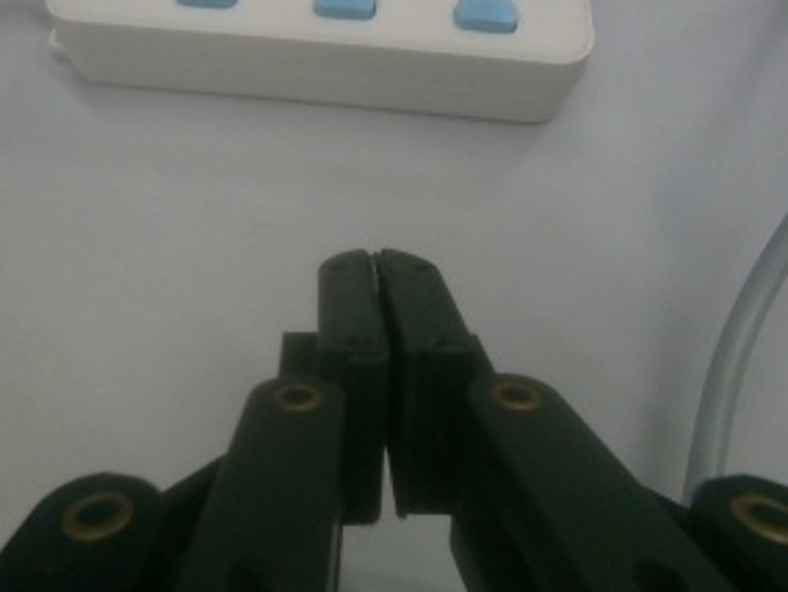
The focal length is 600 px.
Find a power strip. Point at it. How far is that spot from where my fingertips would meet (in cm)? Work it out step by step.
Where the fingertips would meet: at (367, 294), depth ≈ 11.2 cm
Power strip: at (399, 17), depth ≈ 17.9 cm
Ahead = object depth - fingertip depth = 17.9 - 11.2 = 6.7 cm
Right of the fingertips ≈ 1.5 cm
Down from the fingertips ≈ -7.9 cm
Straight-line distance = √(ahead² + right² + down²) = √(6.7² + 1.5² + (-7.9)²) = 10.5 cm
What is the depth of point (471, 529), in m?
0.070
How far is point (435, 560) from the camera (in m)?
0.142
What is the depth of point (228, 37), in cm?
17.7
